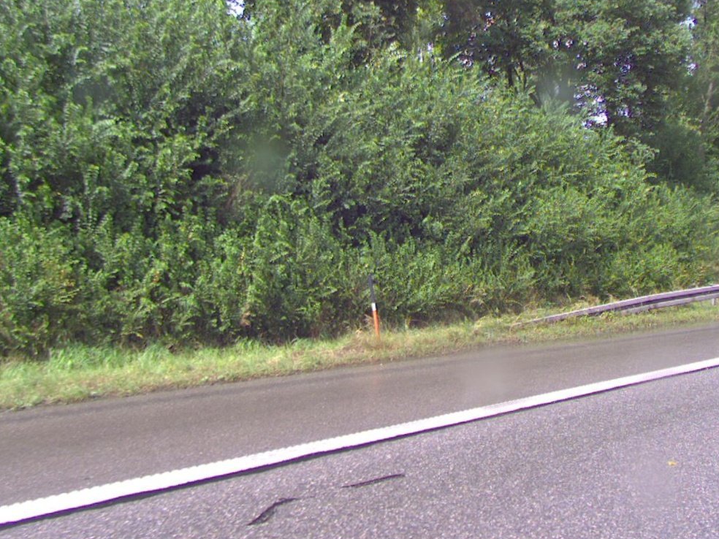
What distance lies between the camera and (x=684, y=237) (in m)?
23.3

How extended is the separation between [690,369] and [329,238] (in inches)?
261

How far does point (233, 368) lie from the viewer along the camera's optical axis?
8.70 m

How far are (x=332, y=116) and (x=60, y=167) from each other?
18.0ft

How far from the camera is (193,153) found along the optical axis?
13.5 metres

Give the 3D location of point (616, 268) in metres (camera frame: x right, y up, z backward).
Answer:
(7.11, 0.03, -20.30)

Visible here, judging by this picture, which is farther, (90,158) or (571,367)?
(90,158)

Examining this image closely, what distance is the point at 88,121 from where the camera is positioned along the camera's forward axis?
1104cm

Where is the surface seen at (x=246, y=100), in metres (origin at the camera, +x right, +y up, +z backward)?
(-2.24, 3.23, -14.23)

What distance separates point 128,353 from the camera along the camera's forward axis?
10.5 metres

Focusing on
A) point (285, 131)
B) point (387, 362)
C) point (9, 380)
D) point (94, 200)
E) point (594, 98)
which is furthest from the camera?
point (594, 98)

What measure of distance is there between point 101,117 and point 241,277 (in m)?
3.62

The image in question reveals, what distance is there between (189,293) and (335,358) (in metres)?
3.07

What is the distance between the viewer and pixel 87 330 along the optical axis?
1023cm

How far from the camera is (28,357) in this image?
980 cm

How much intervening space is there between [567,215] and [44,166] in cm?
1264

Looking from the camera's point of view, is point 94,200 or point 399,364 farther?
point 94,200

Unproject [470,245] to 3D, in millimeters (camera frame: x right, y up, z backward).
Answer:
(2605, 547, -17153)

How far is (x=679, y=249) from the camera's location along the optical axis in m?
22.2

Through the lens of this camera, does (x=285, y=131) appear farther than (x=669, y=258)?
No

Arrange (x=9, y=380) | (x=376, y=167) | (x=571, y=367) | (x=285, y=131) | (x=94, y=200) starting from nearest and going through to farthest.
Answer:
1. (x=9, y=380)
2. (x=571, y=367)
3. (x=94, y=200)
4. (x=285, y=131)
5. (x=376, y=167)

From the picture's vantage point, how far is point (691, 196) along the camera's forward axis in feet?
88.3

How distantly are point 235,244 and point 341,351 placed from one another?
10.3 feet
